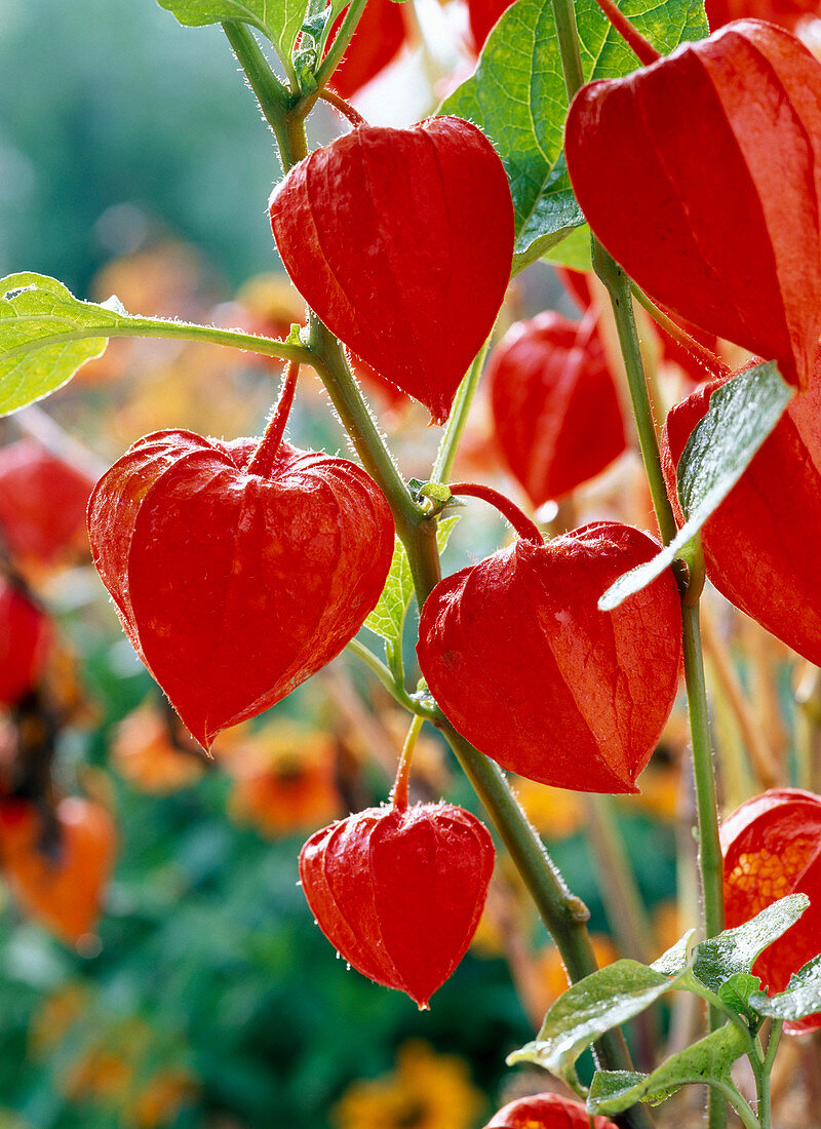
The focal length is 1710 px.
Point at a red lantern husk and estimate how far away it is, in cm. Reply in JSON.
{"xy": [557, 657], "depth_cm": 27.8}
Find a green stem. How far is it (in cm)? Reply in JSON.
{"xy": [705, 777], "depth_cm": 30.4}
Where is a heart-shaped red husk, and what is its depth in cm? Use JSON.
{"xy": [237, 567], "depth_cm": 27.7}
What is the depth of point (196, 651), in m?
0.282
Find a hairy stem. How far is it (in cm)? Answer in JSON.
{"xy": [427, 577], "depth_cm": 30.8}
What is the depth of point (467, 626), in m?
0.281
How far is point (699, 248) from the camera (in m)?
0.255
